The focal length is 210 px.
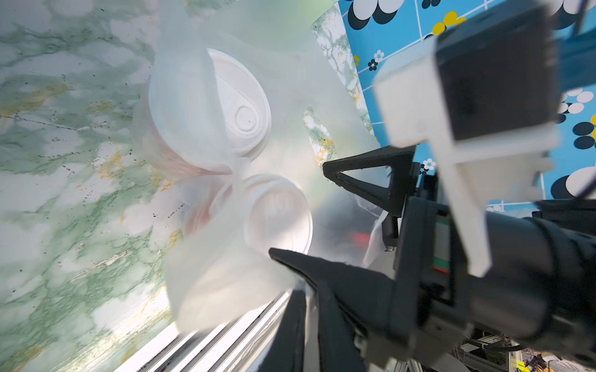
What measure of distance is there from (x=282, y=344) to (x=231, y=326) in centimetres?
32.5

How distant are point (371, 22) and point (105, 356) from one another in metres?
0.838

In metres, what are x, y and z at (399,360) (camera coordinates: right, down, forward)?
(0.039, 0.073, 0.088)

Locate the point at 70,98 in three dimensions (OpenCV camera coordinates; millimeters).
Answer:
(-253, -76, 222)

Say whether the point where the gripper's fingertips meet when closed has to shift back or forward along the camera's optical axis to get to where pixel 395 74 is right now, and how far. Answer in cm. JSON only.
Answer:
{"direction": "back", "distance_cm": 2.5}

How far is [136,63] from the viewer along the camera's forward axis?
10.43 inches

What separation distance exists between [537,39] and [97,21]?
383 mm

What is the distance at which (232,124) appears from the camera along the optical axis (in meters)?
0.155

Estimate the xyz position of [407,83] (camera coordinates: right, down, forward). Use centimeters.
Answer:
(3.3, -2.8, 6.9)

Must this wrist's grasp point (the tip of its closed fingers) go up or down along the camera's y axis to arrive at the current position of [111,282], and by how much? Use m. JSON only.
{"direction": "down", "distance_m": 0.061}

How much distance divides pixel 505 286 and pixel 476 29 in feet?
0.352

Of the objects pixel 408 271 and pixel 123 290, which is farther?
pixel 123 290

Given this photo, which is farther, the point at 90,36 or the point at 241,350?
the point at 241,350

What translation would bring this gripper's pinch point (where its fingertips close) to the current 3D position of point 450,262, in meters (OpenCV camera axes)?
(0.069, -0.011, 0.005)

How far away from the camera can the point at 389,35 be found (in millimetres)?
612

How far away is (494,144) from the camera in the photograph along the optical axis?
0.212 ft

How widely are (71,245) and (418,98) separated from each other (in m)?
0.327

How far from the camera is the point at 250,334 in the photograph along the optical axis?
337mm

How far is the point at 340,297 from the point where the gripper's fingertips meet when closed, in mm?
16

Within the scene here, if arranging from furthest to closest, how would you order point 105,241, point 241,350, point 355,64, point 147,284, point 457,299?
point 355,64, point 241,350, point 147,284, point 105,241, point 457,299

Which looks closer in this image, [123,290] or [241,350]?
[123,290]

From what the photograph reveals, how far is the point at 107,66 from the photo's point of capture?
0.804ft

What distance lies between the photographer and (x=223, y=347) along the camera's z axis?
30.6 cm

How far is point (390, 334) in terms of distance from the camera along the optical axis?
8.2cm

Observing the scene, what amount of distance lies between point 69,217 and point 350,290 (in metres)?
0.289

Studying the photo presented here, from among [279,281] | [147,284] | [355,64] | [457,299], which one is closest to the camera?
[457,299]

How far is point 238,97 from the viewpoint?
0.161 meters
